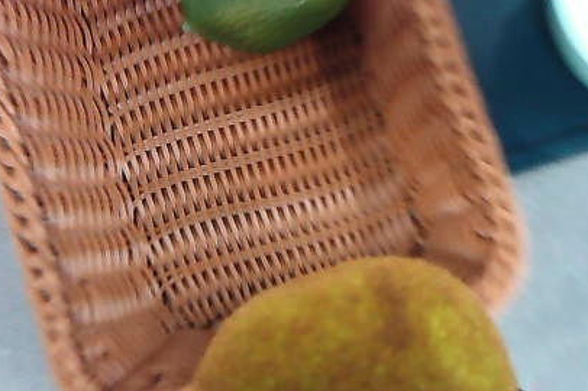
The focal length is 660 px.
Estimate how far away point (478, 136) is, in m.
0.275
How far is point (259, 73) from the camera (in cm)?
33.3
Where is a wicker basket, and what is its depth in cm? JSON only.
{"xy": [183, 173], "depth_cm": 32.7}
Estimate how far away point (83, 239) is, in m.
0.285
